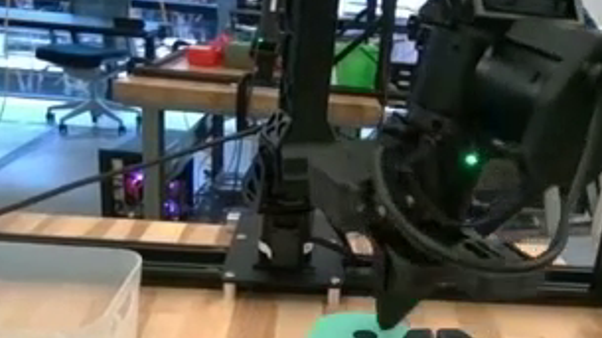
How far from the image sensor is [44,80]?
190.71 inches

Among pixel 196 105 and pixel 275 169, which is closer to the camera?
pixel 275 169

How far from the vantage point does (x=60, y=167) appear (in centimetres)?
401.0

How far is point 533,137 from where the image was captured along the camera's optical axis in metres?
0.306

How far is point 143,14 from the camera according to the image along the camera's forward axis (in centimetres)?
448.4

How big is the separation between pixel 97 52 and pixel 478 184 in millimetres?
4483

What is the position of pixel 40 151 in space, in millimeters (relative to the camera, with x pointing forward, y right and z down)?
(4262, -1606, -93)

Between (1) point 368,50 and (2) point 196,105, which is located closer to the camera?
(2) point 196,105

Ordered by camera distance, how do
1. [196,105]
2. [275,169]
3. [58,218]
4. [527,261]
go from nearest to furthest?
1. [527,261]
2. [275,169]
3. [58,218]
4. [196,105]

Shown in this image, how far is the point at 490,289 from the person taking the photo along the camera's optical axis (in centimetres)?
33.5

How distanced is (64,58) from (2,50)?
54.1 centimetres

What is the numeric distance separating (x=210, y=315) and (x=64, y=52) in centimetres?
431.0

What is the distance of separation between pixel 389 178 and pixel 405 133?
37 mm

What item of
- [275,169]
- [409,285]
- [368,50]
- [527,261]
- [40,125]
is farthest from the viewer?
[40,125]

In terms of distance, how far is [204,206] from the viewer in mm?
2835

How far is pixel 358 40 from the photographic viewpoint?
2.137m

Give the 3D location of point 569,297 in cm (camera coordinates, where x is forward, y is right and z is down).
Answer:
(66.8, 29.8, 14.1)

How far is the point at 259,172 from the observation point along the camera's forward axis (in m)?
0.656

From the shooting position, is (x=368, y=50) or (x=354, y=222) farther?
(x=368, y=50)

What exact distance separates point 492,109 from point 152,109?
1793 millimetres

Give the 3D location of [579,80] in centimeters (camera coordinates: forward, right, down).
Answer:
(29.7, 13.3, -4.3)

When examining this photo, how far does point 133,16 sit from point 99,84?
558mm

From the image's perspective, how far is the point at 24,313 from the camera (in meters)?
0.607
